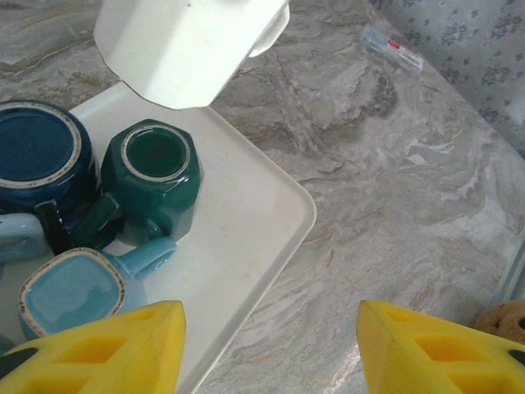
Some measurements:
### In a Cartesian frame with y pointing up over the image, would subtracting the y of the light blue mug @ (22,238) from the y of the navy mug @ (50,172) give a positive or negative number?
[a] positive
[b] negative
a

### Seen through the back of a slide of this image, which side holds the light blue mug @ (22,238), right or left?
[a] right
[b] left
a

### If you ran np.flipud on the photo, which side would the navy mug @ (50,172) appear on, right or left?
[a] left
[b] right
a

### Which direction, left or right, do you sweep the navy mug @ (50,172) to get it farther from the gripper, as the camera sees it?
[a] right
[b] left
b

